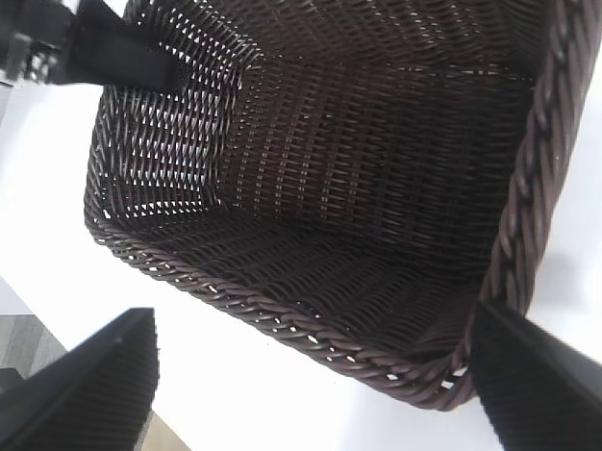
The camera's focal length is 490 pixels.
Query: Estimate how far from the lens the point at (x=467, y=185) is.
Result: 279 millimetres
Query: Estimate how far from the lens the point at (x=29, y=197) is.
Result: 604 millimetres
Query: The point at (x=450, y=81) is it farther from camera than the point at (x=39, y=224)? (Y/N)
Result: N
